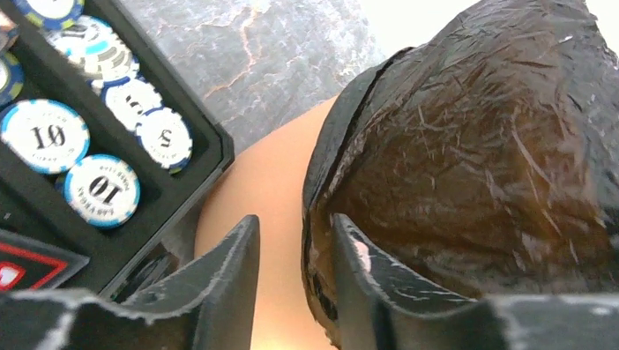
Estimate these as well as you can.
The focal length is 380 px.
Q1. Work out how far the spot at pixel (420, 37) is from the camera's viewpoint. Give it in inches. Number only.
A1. 23.6

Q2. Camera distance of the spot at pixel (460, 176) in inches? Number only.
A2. 4.9

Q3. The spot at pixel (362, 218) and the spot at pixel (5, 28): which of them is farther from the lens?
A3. spot at pixel (5, 28)

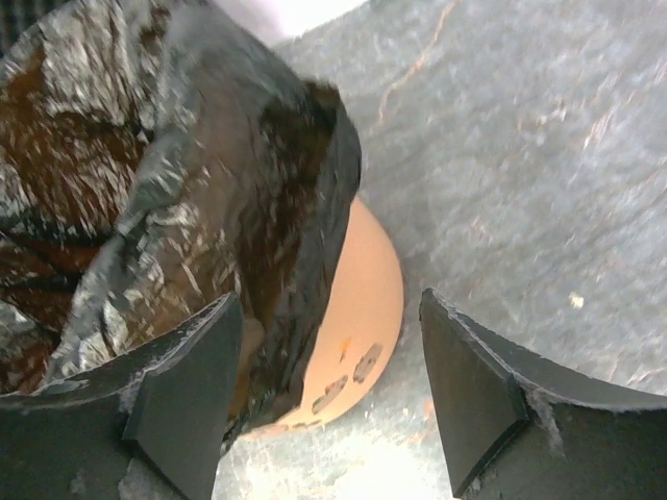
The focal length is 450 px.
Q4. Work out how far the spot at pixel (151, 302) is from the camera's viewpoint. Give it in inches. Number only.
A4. 6.0

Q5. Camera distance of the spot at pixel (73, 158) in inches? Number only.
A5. 11.9

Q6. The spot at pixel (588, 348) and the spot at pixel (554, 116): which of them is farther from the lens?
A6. spot at pixel (554, 116)

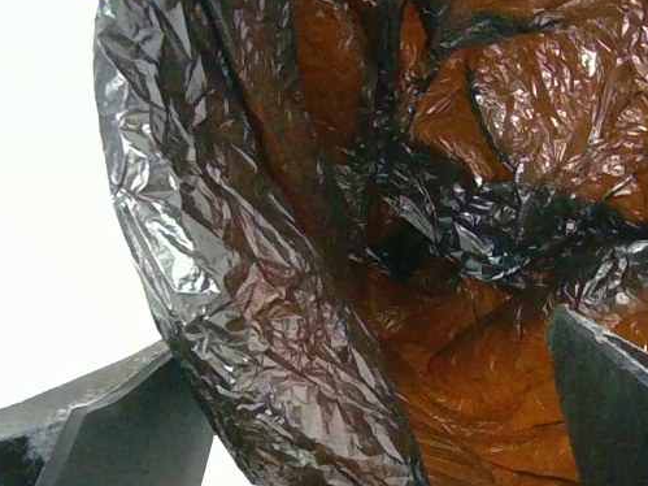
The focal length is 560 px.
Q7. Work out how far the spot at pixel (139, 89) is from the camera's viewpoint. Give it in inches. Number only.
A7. 4.0

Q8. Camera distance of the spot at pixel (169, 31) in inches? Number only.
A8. 4.2

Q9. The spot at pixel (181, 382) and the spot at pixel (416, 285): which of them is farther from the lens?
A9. spot at pixel (416, 285)

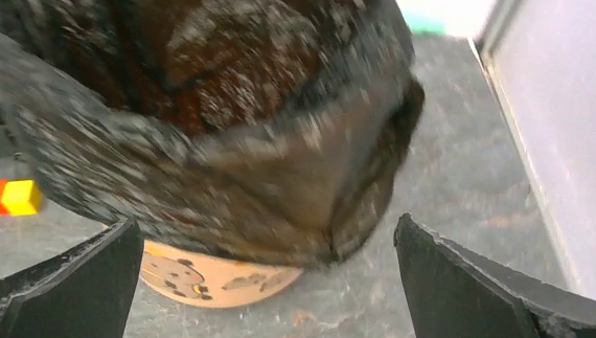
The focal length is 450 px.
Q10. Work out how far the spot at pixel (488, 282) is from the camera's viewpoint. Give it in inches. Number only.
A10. 3.7

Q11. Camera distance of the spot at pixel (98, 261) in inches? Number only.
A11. 4.3

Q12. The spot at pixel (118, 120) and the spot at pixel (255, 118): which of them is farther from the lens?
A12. spot at pixel (255, 118)

